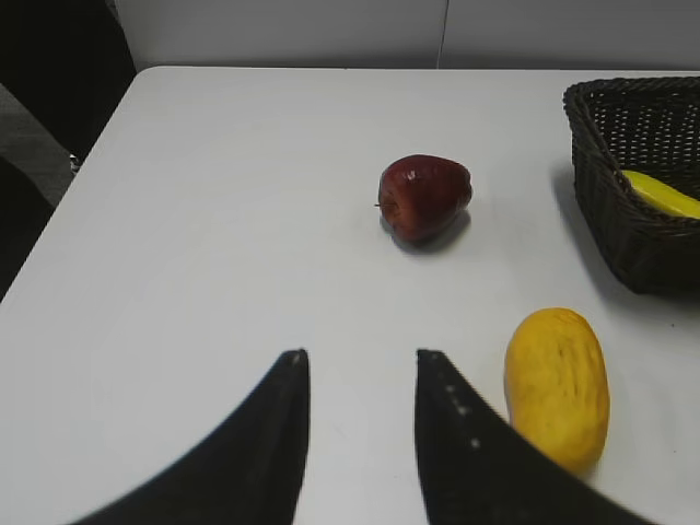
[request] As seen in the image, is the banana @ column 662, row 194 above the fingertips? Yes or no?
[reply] Yes.
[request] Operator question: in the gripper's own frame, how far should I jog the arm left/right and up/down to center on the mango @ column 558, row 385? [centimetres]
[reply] To line the gripper up with the mango @ column 558, row 385 in its own frame, it should move 11.3cm right and 10.7cm down.
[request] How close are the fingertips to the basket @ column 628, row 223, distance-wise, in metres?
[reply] That's about 0.299m.
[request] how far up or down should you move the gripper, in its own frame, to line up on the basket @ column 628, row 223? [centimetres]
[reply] The gripper's vertical error to the basket @ column 628, row 223, expressed in its own frame, is 3.8cm down.
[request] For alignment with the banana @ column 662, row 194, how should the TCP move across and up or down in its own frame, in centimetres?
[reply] The sideways and vertical offset from the gripper's axis to the banana @ column 662, row 194 is 23.4cm right and 3.7cm down.
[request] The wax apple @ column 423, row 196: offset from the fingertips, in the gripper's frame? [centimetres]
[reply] It's 5.2cm right, 3.7cm down and 29.7cm forward in the gripper's frame.
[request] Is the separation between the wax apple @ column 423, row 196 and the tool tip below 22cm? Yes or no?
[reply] No.
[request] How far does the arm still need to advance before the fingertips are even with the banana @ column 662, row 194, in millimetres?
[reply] 304mm along the approach axis.
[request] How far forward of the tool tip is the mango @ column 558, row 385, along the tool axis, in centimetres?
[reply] About 15.7cm along the axis.
